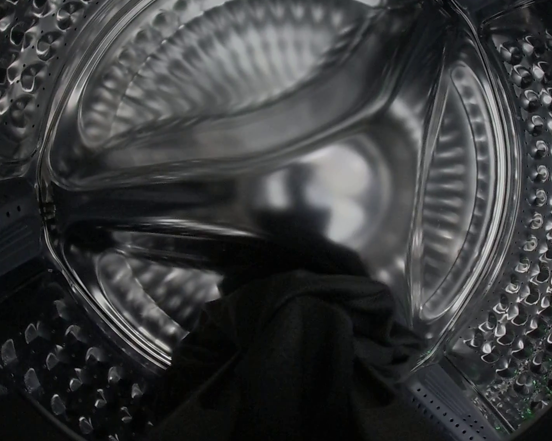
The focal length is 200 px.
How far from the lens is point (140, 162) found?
126 millimetres

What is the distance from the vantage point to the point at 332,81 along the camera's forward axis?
0.115 meters

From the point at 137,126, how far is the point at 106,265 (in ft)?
0.370

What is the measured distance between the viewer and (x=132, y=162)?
0.415ft

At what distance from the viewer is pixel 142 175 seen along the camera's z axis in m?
0.126

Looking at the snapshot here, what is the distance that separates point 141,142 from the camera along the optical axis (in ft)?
0.410

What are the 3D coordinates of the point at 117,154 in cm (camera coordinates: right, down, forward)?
(-11.9, -5.1, 12.8)

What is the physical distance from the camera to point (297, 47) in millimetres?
115

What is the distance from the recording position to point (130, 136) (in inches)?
4.96

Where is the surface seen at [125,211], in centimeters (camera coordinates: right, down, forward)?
(-11.2, -0.8, 13.2)

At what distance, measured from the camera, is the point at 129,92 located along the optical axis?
12.2cm

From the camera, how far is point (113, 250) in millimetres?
144

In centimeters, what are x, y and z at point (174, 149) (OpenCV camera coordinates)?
(-6.7, -4.7, 12.3)
